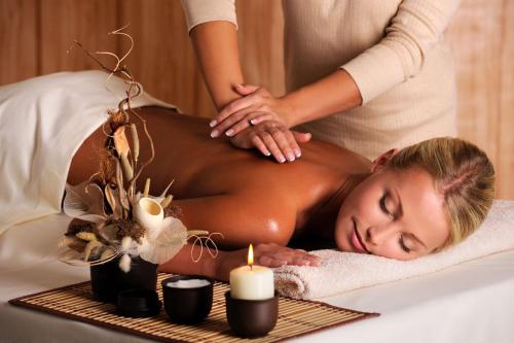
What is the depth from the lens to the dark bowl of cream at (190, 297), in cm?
196.6
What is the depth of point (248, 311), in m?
1.922
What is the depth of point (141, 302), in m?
2.009
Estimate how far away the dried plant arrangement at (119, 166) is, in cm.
204.2
